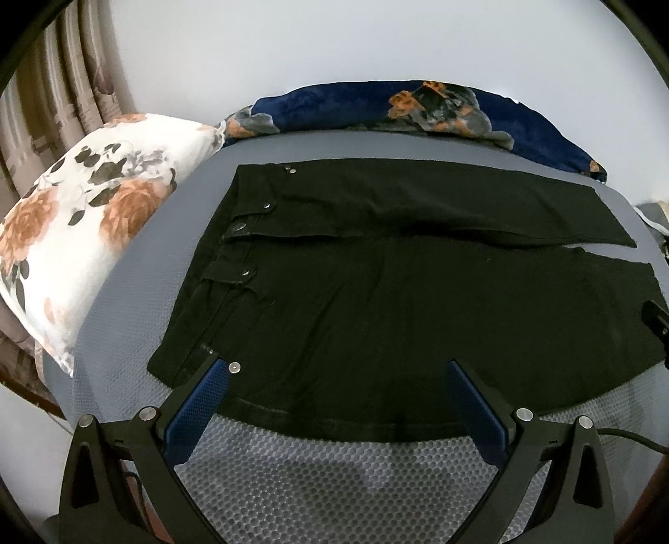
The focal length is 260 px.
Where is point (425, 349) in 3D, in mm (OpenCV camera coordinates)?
(80, 59, 215)

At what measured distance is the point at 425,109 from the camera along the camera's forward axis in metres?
0.41

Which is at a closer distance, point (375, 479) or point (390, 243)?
point (375, 479)

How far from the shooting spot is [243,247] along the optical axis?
12.14 inches

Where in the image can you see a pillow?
(82, 217)

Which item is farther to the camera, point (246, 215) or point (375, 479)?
point (246, 215)

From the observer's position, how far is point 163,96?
1.633 feet

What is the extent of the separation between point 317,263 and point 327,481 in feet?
0.69

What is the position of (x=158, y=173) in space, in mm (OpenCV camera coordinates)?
(-359, -223, 401)

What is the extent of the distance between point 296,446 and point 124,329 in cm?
28.6

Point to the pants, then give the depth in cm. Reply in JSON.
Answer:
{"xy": [375, 301], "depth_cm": 24.6}

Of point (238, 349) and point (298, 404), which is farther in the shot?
point (238, 349)

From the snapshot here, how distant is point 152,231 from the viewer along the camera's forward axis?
374mm

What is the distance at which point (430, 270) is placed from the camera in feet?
0.85

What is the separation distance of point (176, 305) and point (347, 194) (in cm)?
26.5

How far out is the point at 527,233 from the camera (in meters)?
0.28

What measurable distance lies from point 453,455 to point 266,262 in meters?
0.27

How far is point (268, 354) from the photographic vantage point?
0.22 m

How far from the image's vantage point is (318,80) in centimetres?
47.3
